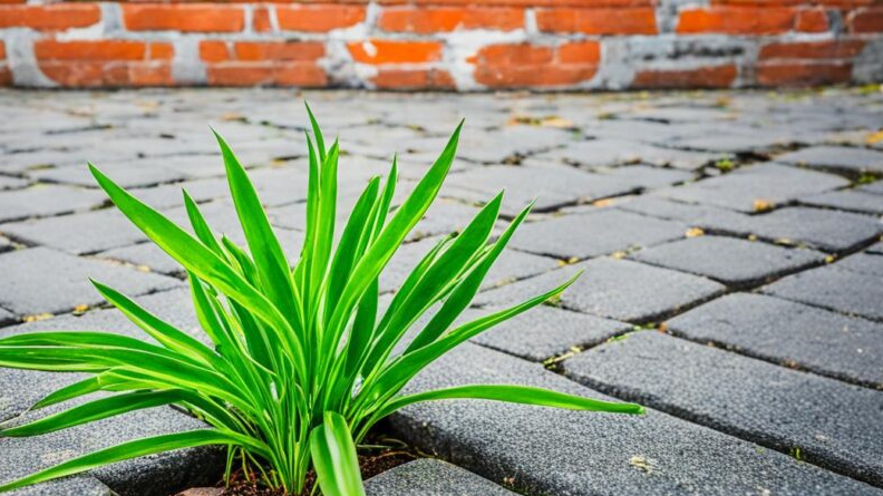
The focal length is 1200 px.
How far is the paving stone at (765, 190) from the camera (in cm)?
139.7
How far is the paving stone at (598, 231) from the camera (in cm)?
119.0
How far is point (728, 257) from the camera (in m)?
1.064
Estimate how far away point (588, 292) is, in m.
0.955
